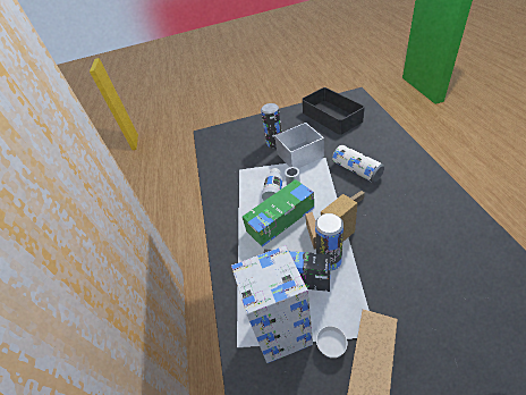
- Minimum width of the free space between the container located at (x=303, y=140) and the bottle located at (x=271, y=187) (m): 0.042 meters
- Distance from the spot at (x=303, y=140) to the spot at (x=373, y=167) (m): 0.258 meters
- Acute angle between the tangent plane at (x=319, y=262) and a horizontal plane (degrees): 0 degrees
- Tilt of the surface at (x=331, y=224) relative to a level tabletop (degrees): 0 degrees
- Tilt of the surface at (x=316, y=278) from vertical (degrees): 0 degrees
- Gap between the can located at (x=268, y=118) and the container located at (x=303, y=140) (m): 0.027 meters
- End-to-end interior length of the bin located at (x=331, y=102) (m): 0.185 meters
